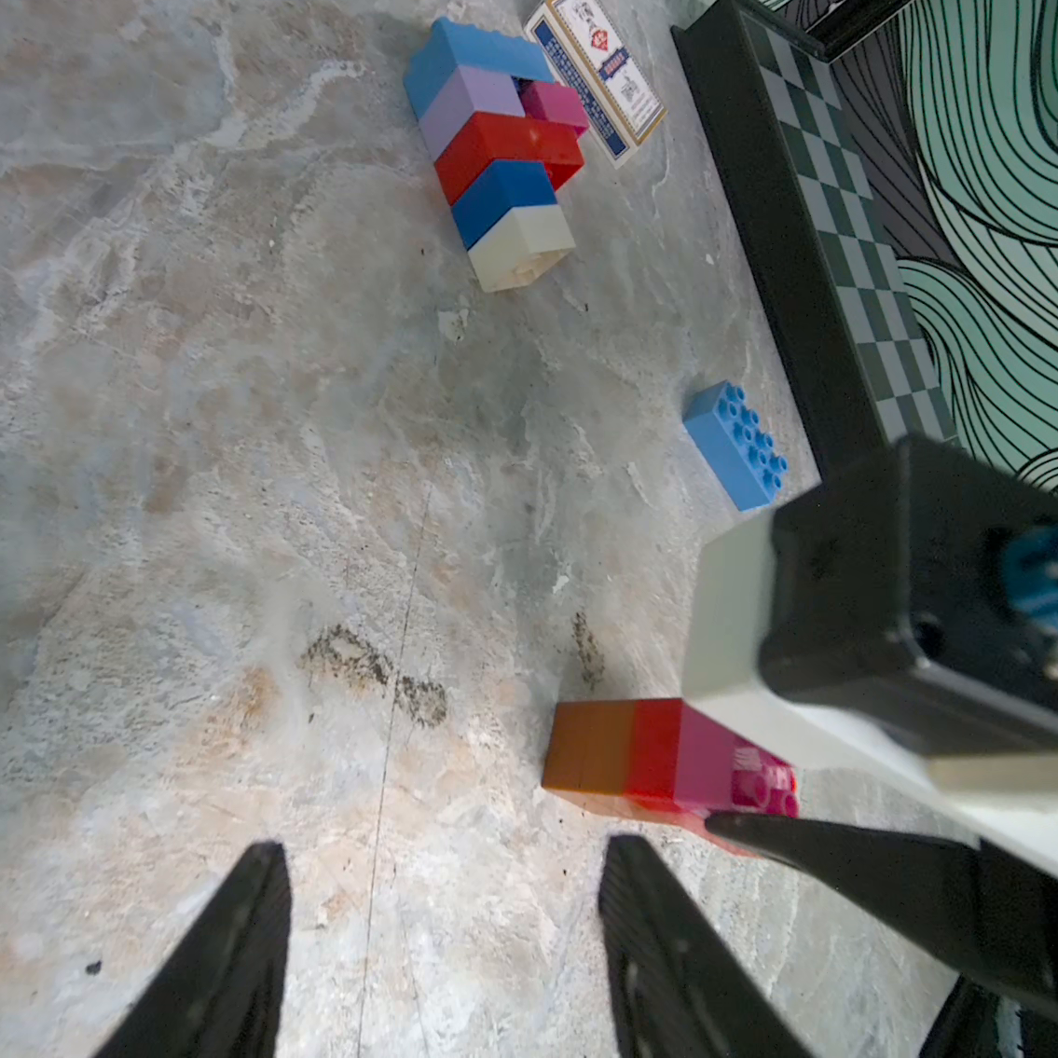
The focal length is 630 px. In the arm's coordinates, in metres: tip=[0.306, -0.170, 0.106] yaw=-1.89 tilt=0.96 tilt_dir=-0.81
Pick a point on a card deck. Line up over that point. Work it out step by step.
Card deck: pixel (598, 65)
Going straight down, the gripper lands at: (239, 811)
Error right in the image ≈ 0.159 m
Error up in the image ≈ 0.359 m
Image right, in the arm's axes = (cos(yaw), sin(yaw)) = (cos(-1.89), sin(-1.89)) = (-0.314, -0.949)
Image up, in the arm's axes = (-sin(yaw), cos(yaw)) = (0.949, -0.314)
Move = error right · image right + error up · image up = 0.159 · (-0.314, -0.949) + 0.359 · (0.949, -0.314) = (0.291, -0.264) m
New position = tip + move = (0.306, -0.170) + (0.291, -0.264) = (0.597, -0.434) m
Distance to move = √(0.291² + (-0.264)²) = 0.393 m
Lined up already (within 0.02 m)? 0.393 ≥ 0.02, so no
